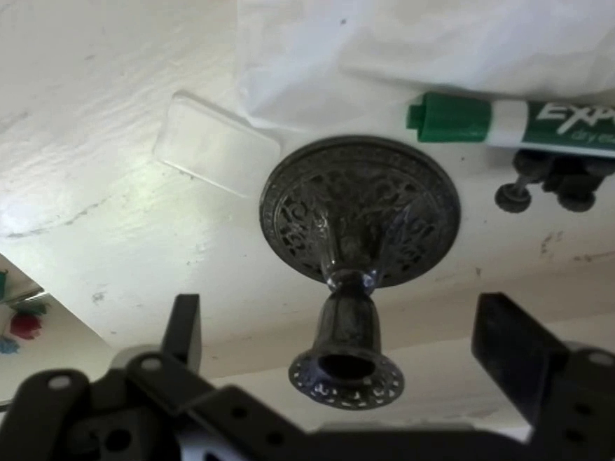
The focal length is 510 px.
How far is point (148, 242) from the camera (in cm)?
29.5
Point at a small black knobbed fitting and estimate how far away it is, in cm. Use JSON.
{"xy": [570, 173], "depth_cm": 19.7}
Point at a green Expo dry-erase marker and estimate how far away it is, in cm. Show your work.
Position in the image: (451, 118)
Edges: (546, 150), (550, 102)
Span in pixels = sqrt((550 - 546)**2 + (150 - 102)**2) = 48 px
Physical span ~ 1.7 cm
Depth = focal length * physical span / span in pixels = 510 * 1.7 / 48 = 18.1 cm
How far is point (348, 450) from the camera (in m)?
0.083
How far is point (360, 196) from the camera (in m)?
0.227
